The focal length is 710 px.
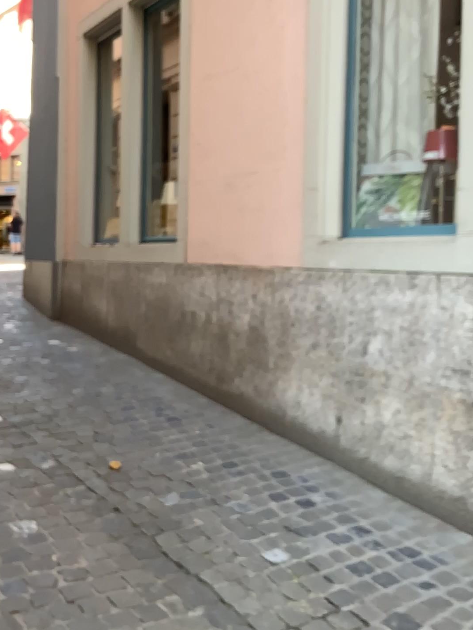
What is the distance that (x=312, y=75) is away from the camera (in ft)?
13.0

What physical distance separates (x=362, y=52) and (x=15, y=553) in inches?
120

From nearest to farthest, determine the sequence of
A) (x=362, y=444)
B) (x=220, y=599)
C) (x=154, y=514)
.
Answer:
1. (x=220, y=599)
2. (x=154, y=514)
3. (x=362, y=444)

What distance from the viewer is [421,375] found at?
323 cm

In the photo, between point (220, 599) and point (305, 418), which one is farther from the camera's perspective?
point (305, 418)

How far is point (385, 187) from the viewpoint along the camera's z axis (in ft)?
12.7

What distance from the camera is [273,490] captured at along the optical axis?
130 inches

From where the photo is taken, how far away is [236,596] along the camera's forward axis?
2.47 metres

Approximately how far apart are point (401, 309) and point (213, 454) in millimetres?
1236

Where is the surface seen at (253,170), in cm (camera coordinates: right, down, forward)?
(10, -90, 440)

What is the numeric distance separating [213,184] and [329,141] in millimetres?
1111

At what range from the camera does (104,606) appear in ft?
7.64

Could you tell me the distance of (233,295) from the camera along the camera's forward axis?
14.9 feet

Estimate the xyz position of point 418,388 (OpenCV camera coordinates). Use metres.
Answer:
(0.82, 0.33, 3.25)

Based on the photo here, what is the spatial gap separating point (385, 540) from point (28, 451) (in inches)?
70.5

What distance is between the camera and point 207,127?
15.8ft

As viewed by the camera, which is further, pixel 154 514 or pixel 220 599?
pixel 154 514

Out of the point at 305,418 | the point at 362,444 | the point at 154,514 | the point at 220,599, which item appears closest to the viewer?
the point at 220,599

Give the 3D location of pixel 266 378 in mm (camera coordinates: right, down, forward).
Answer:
(178, 376, 4256)

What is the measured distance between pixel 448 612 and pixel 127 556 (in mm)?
1126

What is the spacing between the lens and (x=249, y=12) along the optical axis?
439 centimetres

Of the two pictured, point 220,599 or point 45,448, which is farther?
point 45,448

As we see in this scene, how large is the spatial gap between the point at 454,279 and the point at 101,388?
2.61 m
